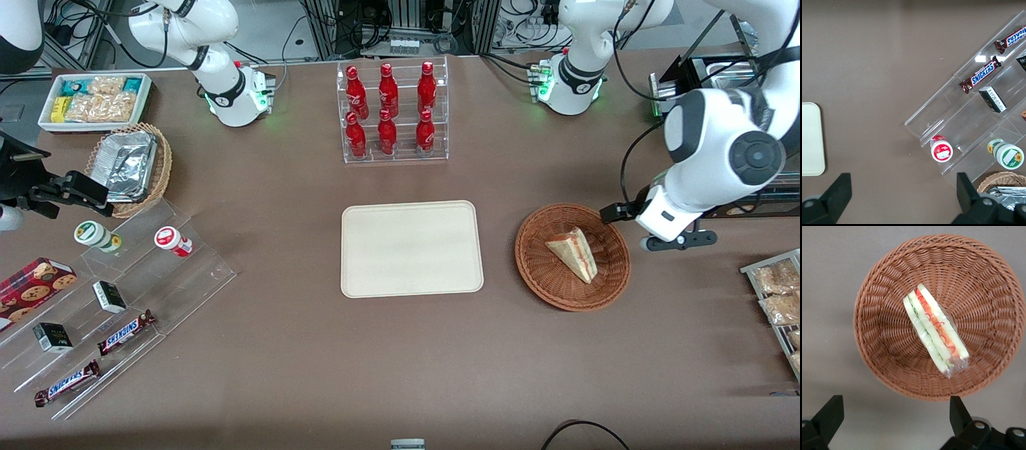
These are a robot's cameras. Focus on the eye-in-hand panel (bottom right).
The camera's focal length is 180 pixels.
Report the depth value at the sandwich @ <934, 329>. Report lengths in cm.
27.0 cm.
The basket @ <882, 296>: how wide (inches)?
11.3 in.
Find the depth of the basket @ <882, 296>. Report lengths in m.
0.335 m.
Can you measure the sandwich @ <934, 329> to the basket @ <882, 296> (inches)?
5.1 in.
